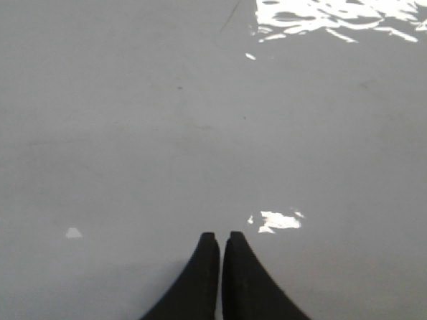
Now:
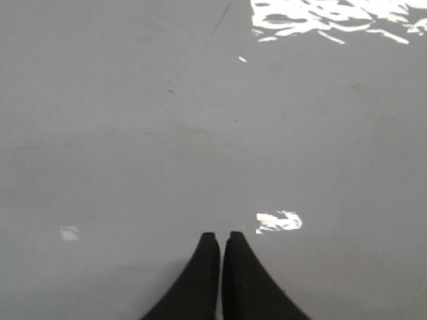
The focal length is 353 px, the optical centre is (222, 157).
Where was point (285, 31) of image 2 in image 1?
[294, 29]
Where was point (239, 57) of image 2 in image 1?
[247, 54]
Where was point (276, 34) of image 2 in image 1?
[285, 32]
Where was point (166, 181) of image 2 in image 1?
[174, 178]
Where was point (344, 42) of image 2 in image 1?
[352, 40]
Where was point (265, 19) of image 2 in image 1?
[274, 16]
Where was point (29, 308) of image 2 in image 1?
[36, 306]
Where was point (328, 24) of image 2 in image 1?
[336, 21]
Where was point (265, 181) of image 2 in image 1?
[274, 178]
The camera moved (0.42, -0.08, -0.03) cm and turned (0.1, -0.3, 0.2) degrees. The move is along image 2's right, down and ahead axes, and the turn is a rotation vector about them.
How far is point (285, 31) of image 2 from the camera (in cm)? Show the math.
Match in image 1: (294, 29)
Lens distortion: small
Corrected for the turn = (294, 29) rotated by (-0.1, 0.3, -0.2) degrees = (295, 29)
Disparity in x = 295 - 285 = 10 px
Pixels from centre = 295 - 222 = 73 px
Depth = (focal length × move right - pixels from centre × move ahead) / disparity = (353 × 0.42 - 73 × (-0.03)) / 10 = (148.26 - (-2.19)) / 10 = 150.45 / 10 = 15.0 cm
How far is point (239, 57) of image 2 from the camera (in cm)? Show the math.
Match in image 1: (247, 54)
Lens distortion: small
Corrected for the turn = (247, 54) rotated by (-0.1, 0.3, -0.2) degrees = (248, 55)
Disparity in x = 248 - 239 = 9 px, too small to triangulate
Depth by eye ≈ 15.1 cm
